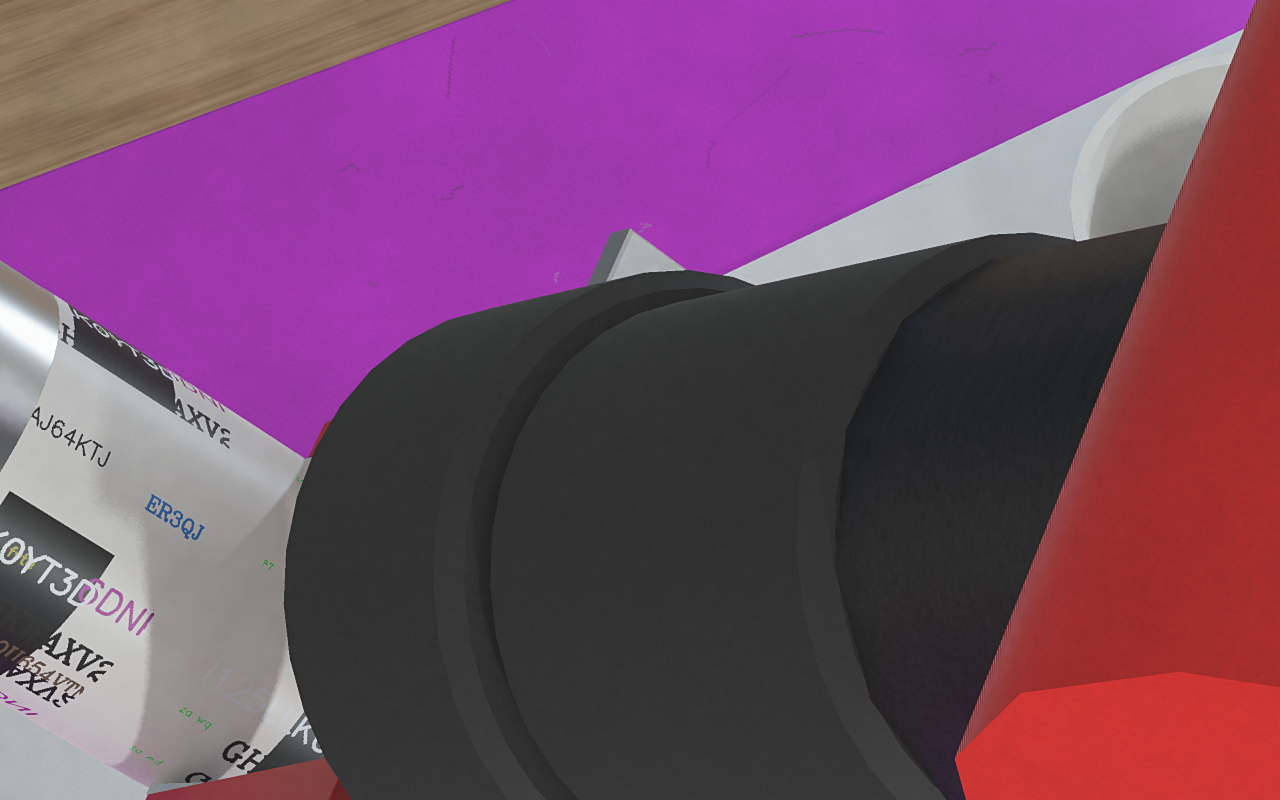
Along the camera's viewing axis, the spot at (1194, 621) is 29 cm out.
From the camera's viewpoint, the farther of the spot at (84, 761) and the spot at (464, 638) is the spot at (84, 761).
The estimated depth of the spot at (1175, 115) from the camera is 81 cm.
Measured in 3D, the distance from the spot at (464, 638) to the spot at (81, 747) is 13 cm.
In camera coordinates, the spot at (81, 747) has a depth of 54 cm.
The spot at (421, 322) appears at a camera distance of 87 cm.
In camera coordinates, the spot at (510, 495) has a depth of 42 cm.
